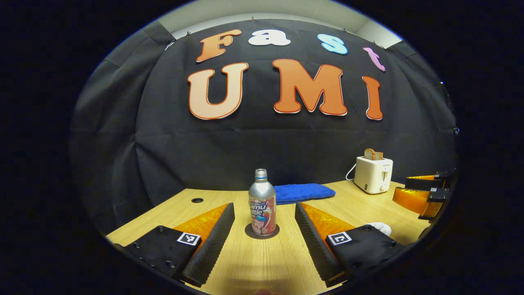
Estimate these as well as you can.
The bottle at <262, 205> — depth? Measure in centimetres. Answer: 22.0 cm
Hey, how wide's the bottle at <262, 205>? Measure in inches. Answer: 2.0 in
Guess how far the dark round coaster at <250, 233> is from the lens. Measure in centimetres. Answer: 24.7 cm
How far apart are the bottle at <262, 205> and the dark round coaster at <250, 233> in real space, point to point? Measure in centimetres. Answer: 11.4 cm
